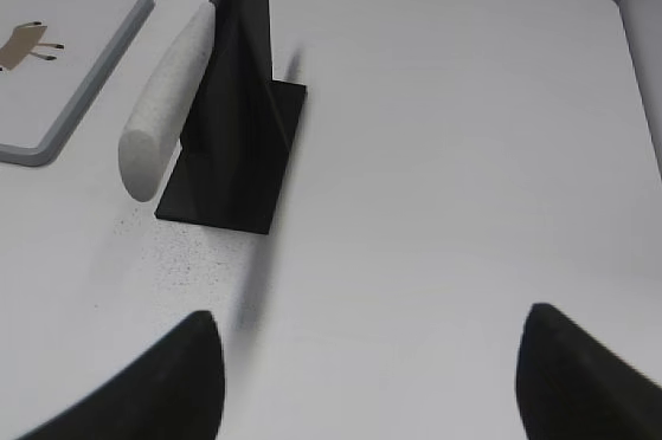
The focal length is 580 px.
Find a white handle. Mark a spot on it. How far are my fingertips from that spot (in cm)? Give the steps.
Where the fingertips would meet: pixel (375, 355), depth: about 12.1 cm
White handle: pixel (148, 140), depth: about 25.1 cm
Ahead = object depth - fingertip depth = 25.1 - 12.1 = 13.0 cm
Right of the fingertips: about -9.9 cm
Down from the fingertips: about -6.5 cm
Straight-line distance = sqrt(ahead^2 + right^2 + down^2) = sqrt(13.0^2 + (-9.9)^2 + (-6.5)^2) = 17.6 cm
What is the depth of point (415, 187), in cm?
44.5
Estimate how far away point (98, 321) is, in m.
0.355
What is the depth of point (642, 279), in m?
0.418
